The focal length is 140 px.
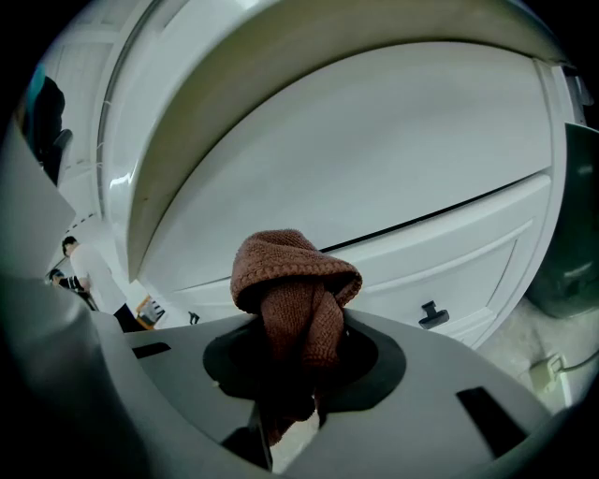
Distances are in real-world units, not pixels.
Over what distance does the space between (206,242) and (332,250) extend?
0.336 feet

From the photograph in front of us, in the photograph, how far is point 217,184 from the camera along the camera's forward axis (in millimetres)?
77

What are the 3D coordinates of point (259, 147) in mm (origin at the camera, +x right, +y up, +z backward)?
(-21, 45, -62)

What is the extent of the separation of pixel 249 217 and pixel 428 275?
128mm

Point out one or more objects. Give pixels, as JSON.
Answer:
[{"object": "cloth", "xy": [295, 281]}, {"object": "small black knob", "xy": [431, 313]}]

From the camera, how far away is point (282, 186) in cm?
7.1

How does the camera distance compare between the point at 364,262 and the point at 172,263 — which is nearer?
the point at 364,262

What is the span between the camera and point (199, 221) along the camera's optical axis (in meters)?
0.096

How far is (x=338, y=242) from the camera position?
0.081 m

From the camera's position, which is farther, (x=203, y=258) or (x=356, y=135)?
(x=203, y=258)

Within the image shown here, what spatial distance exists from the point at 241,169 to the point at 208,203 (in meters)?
0.038

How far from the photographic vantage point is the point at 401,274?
8.3 centimetres

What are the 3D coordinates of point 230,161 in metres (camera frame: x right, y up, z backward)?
(-0.040, 0.043, -0.068)

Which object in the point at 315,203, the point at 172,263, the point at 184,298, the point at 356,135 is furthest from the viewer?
the point at 184,298

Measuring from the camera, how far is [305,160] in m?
0.062

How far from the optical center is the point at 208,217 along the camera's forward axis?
92 mm

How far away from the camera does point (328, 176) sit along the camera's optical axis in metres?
0.064

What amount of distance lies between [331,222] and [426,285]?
91mm
